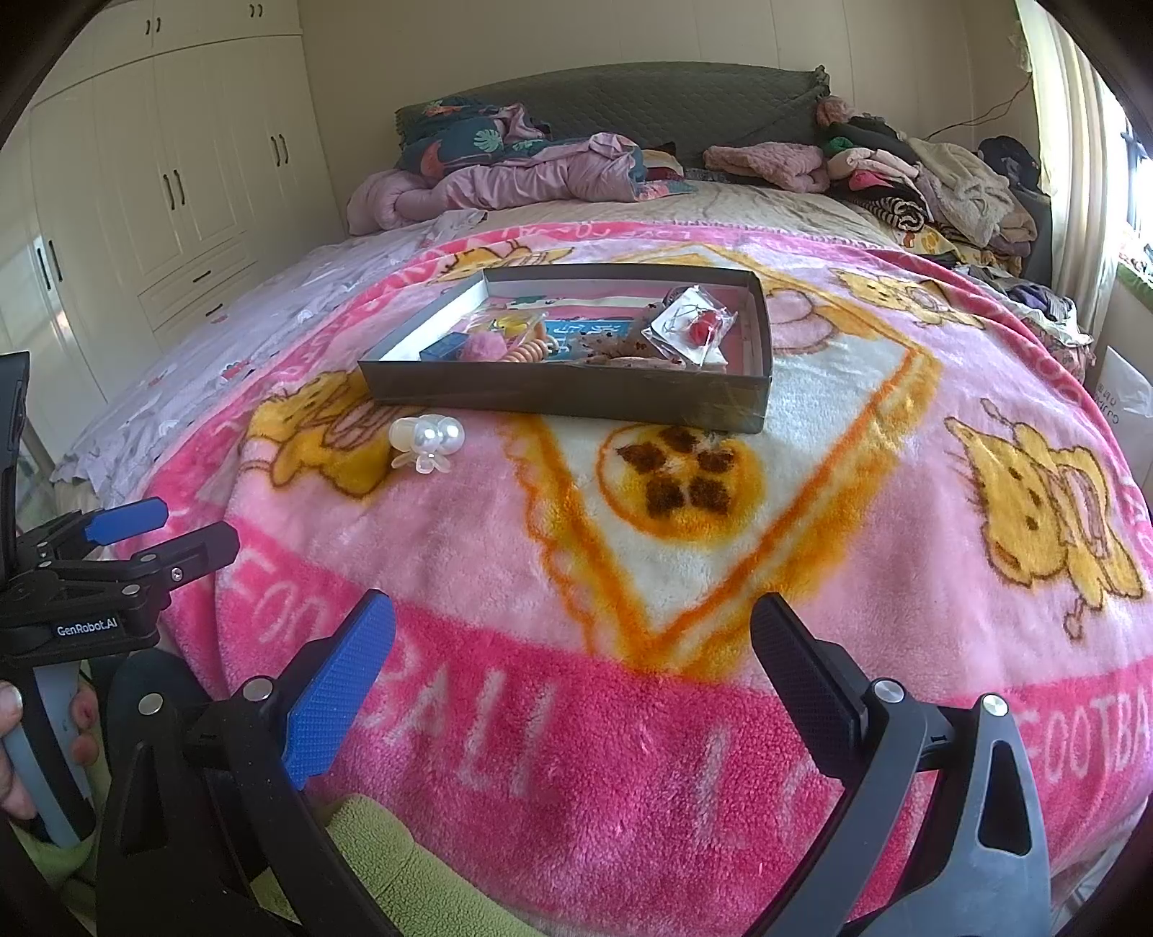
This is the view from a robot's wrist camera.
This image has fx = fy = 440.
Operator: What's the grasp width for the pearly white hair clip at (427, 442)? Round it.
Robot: Approximately 0.05 metres.
